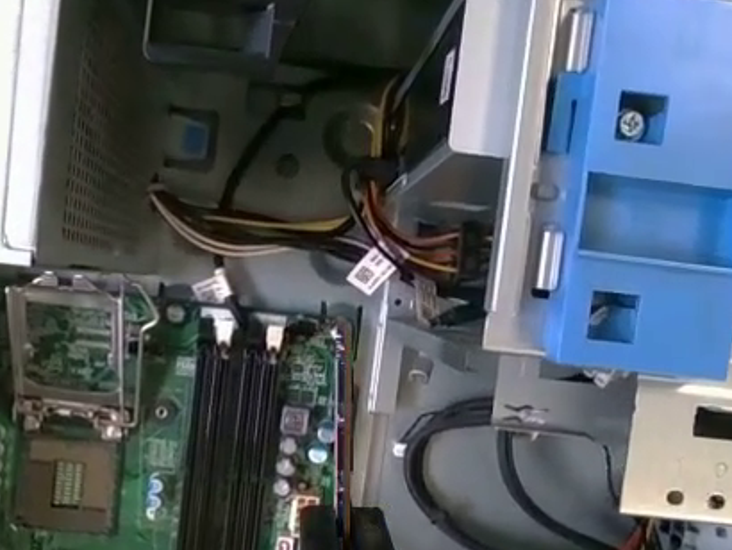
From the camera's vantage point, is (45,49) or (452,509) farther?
(452,509)

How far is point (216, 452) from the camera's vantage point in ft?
0.966

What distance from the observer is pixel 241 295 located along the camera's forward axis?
0.311 m

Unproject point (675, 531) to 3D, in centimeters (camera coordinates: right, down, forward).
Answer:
(13.6, 11.3, 31.4)

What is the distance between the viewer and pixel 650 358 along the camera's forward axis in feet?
0.530

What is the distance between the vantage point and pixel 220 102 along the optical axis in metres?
0.313

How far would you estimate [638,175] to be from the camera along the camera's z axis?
162 millimetres

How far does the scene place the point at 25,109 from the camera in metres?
0.157

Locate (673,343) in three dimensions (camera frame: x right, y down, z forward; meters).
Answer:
(0.068, 0.016, 0.162)

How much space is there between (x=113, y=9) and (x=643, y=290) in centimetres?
15.9

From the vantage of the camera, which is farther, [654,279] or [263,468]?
[263,468]

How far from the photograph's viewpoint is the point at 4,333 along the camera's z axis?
0.291 meters

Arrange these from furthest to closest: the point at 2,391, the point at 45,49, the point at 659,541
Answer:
1. the point at 659,541
2. the point at 2,391
3. the point at 45,49

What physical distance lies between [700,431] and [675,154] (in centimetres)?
6.5

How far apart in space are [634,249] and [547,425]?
125 mm

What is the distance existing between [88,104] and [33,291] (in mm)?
113

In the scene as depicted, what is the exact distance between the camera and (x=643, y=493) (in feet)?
0.557

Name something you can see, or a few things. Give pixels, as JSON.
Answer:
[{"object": "ram", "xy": [341, 418]}]
